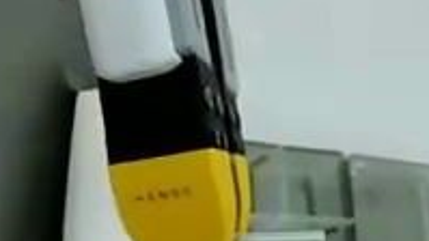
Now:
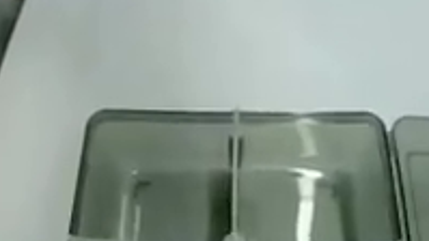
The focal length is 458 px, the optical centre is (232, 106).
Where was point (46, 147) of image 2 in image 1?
hidden
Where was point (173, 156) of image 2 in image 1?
hidden
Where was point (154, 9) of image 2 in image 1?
hidden
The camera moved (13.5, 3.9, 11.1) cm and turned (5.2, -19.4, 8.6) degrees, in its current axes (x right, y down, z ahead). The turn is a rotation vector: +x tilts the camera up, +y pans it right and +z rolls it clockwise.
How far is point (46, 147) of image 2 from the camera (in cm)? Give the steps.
In image 1: hidden, so can't triangulate
Depth by eye ≈ 21.4 cm
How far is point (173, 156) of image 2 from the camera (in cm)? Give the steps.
In image 1: hidden, so can't triangulate
Depth by eye ≈ 19.3 cm
